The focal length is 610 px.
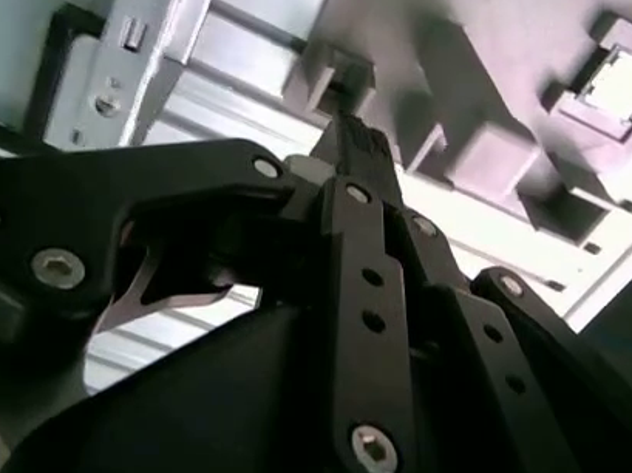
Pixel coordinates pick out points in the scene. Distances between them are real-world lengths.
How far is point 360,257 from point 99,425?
0.050 metres

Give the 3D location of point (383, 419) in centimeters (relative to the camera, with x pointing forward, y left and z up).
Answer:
(7.0, -0.8, -2.0)

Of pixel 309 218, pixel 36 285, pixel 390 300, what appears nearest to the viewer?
pixel 36 285

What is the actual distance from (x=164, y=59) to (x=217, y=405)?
1.023 feet

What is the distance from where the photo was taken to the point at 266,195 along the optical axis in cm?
11.3

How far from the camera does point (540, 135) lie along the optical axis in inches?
14.98

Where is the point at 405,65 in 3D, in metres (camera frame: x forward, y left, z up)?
(0.356, -0.053, 0.101)

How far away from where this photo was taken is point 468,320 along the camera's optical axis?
3.78 inches

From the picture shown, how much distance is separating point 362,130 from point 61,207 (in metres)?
0.092

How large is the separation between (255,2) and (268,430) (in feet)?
1.031

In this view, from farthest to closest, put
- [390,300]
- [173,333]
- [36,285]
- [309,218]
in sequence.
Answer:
[173,333] → [309,218] → [390,300] → [36,285]

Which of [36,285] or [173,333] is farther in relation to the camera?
[173,333]

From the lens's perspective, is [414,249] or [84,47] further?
[84,47]

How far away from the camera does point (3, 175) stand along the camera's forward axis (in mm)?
83

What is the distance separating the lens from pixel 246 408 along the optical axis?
73mm

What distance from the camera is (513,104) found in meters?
0.369

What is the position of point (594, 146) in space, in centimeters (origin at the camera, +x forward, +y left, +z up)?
(38.4, -17.5, 5.7)

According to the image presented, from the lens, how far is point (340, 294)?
3.45 inches

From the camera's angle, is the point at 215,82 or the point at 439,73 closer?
the point at 439,73

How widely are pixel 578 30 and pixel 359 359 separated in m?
0.329

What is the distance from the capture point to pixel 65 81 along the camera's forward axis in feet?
0.636

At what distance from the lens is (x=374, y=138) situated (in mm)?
157

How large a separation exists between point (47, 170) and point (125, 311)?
0.027 metres
